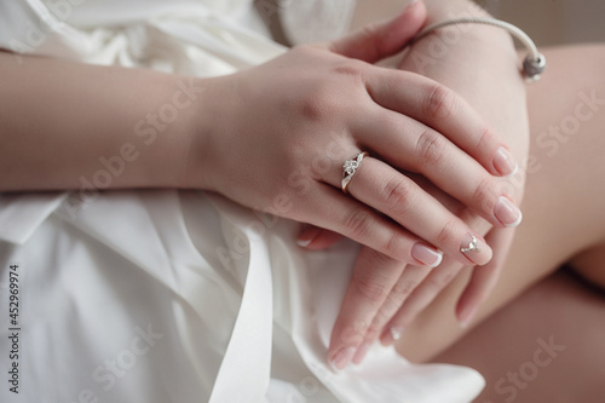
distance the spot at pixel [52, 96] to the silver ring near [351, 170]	13 cm
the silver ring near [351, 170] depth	32 cm
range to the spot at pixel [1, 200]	34 cm
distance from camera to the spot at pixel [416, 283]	35 cm
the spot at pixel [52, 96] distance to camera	33 cm
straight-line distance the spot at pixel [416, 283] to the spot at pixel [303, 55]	11 cm
